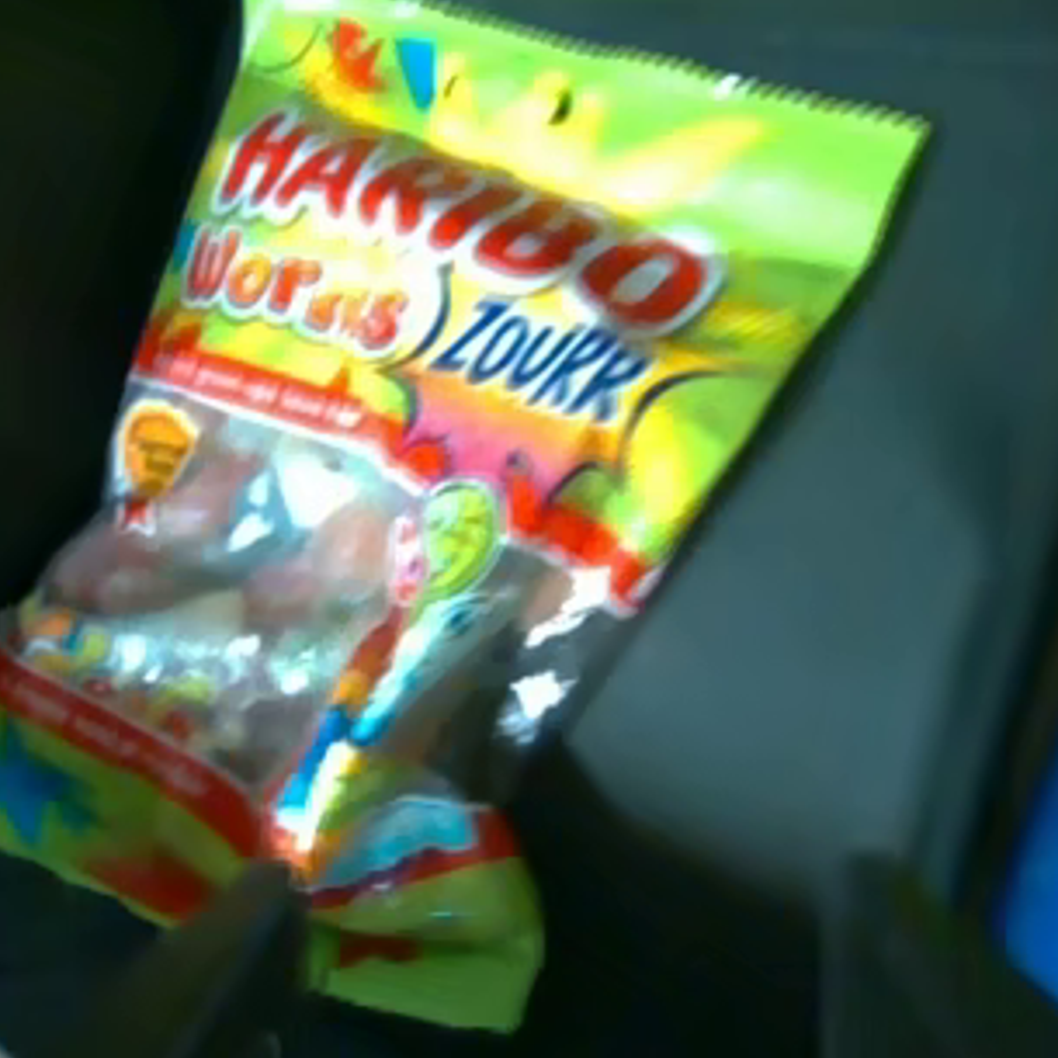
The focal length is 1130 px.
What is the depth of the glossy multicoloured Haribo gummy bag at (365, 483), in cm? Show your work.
True size ~ 17.1 cm
Opposite edges: (167, 915), (568, 46)
Apparent size = sqrt((568 - 167)**2 + (915 - 46)**2) = 957 px
Depth = focal length * true size / apparent size = 1130 * 17.1 / 957 = 20.2 cm
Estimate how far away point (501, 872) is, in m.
0.185
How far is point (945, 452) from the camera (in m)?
0.176
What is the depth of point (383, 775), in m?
0.183
